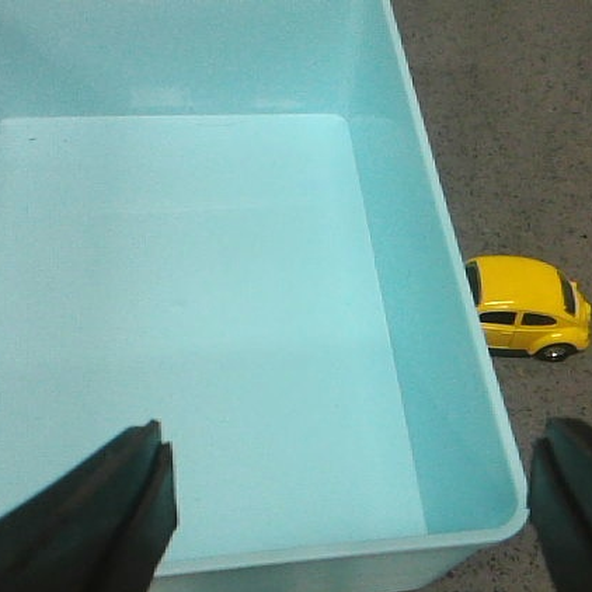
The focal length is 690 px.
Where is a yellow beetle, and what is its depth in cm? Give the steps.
Location: (535, 312)
Opposite edges: (525, 352), (530, 259)
Size in pixels = sqrt((530 - 525)^2 + (352 - 259)^2) = 93 px
True size: about 4.8 cm
Depth = focal length * true size / size in pixels = 690 * 4.8 / 93 = 35.6 cm
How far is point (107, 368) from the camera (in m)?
0.330
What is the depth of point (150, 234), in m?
0.378
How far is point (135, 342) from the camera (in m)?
0.340
